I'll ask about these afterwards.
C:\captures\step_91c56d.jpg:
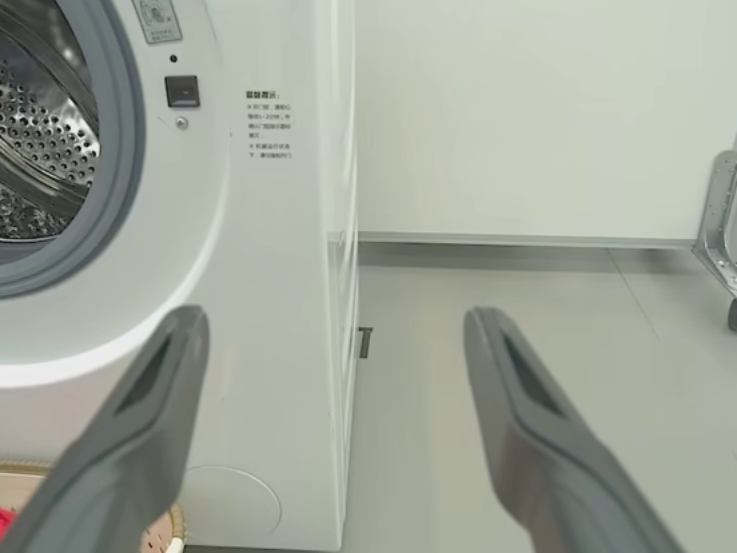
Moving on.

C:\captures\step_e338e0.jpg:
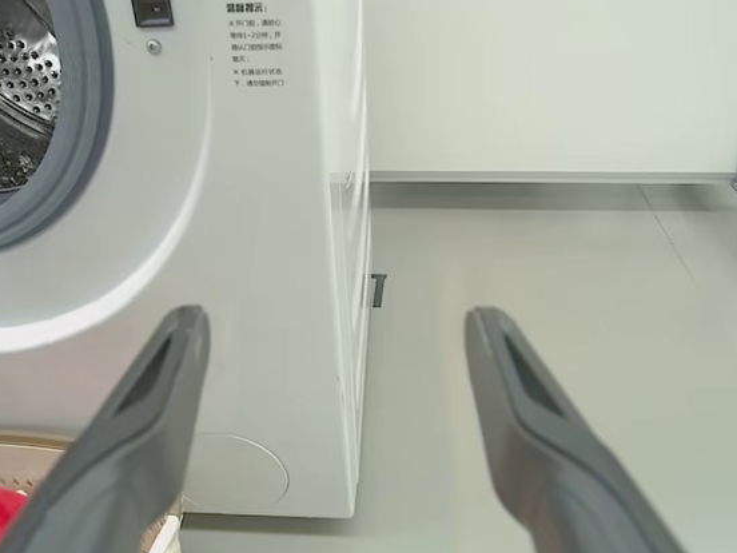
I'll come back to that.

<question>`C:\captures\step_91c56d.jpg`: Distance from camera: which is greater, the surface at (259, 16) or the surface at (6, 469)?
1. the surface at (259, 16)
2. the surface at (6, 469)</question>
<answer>2</answer>
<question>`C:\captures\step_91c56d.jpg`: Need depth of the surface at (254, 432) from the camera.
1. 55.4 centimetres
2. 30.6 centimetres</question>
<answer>1</answer>
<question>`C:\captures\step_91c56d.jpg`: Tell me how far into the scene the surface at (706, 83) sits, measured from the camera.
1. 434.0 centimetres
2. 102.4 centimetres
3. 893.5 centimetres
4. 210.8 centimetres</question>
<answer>2</answer>
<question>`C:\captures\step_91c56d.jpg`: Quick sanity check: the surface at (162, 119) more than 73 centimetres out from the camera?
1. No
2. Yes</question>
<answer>1</answer>
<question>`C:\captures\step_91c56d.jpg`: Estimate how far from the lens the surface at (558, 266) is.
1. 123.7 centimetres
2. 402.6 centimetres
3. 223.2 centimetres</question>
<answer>1</answer>
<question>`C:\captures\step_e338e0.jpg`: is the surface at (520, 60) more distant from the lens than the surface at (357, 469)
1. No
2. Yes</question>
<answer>2</answer>
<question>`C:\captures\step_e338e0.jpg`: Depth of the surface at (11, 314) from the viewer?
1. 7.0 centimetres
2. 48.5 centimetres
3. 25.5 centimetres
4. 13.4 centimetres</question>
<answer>2</answer>
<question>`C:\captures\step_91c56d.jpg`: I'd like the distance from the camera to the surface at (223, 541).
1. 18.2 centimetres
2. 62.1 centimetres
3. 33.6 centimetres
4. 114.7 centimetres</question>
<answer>2</answer>
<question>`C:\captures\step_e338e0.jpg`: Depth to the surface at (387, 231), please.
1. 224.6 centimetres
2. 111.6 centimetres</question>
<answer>2</answer>
